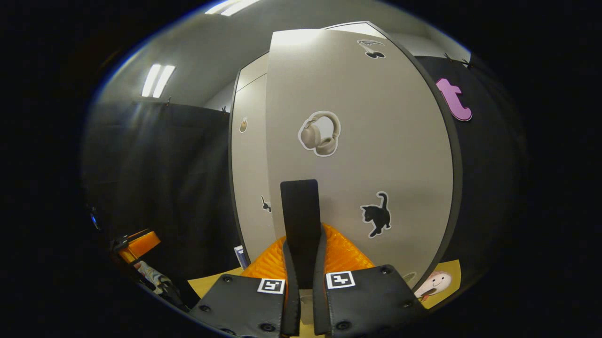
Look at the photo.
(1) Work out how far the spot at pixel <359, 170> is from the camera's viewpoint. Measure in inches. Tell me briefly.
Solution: Looks like 5.8 inches.
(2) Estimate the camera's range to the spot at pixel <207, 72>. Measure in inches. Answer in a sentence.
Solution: That's 55.4 inches.
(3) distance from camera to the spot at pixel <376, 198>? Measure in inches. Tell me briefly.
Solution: Approximately 5.4 inches.
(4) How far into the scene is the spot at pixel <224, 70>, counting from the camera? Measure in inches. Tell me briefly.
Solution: About 60.5 inches.
